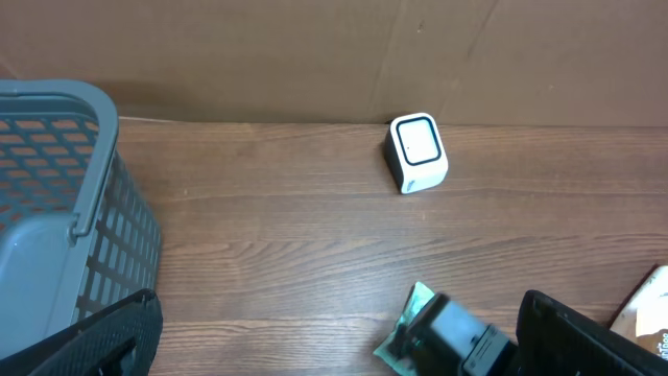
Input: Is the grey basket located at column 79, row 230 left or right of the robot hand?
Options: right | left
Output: left
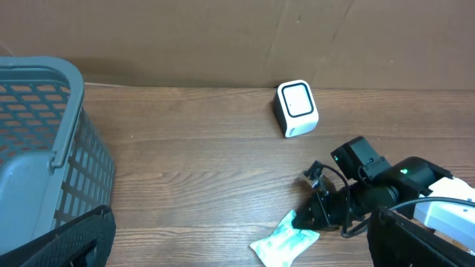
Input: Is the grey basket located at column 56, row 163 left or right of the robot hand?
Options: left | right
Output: left
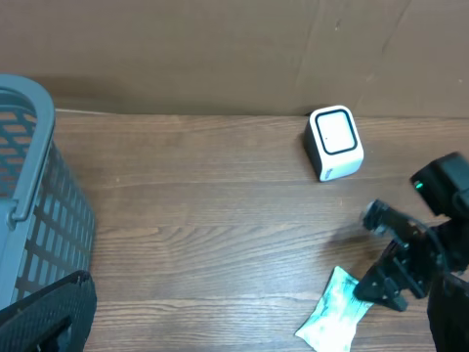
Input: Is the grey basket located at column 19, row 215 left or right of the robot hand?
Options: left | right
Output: left
